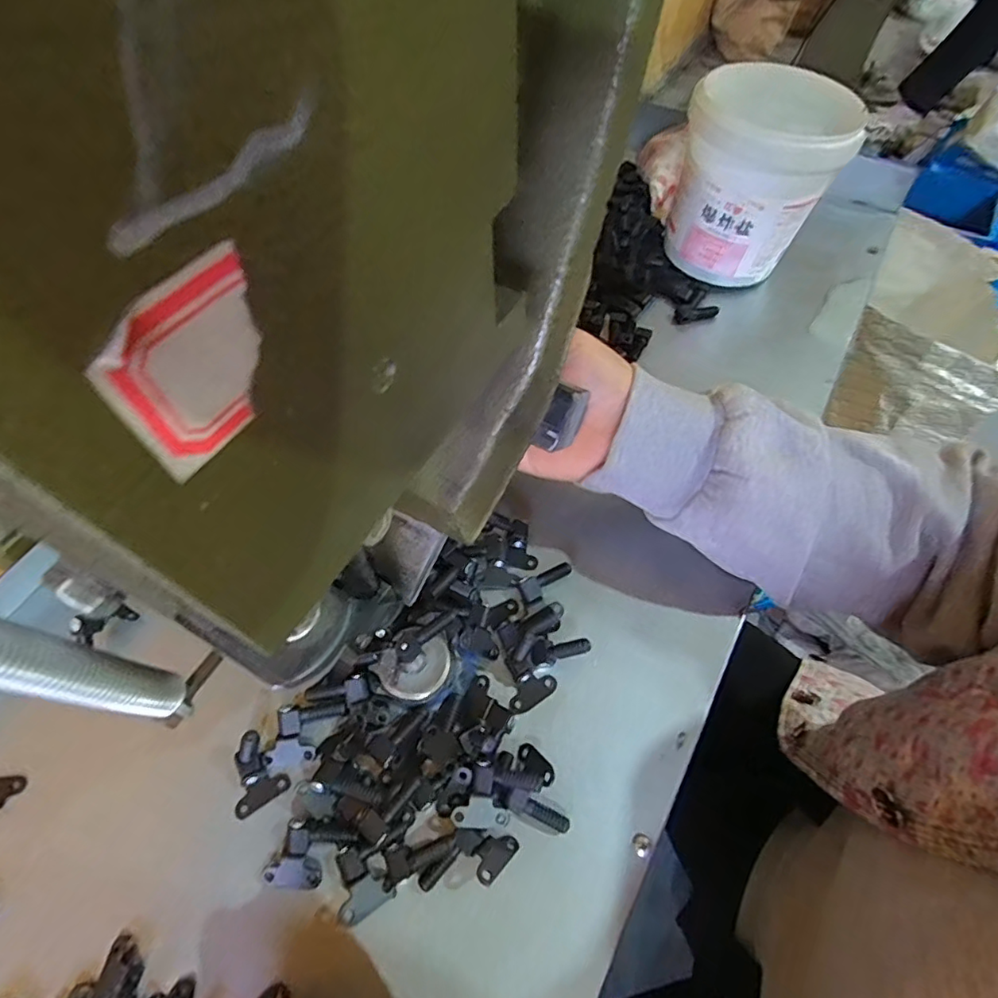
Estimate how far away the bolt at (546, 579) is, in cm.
34.3
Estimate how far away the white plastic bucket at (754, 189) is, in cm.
45.1
